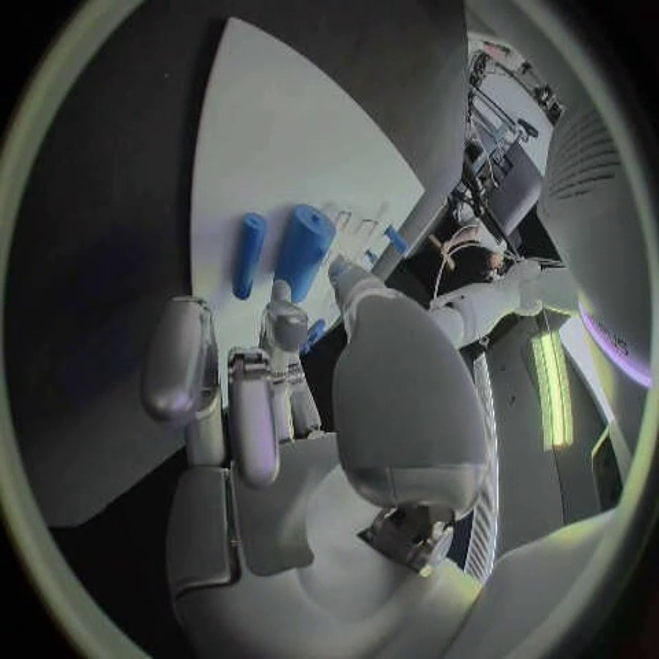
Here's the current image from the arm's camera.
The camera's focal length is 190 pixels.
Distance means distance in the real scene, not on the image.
The spot at [321, 155] is how far from the spot at [457, 327]?
roughly 38.7 centimeters
Point to the thick blue cylinder, then give the depth in cm.
[305, 250], 12.3 centimeters
What's the z-distance of the spot at [188, 150] from the camera?
About 5.2 centimeters from the camera.
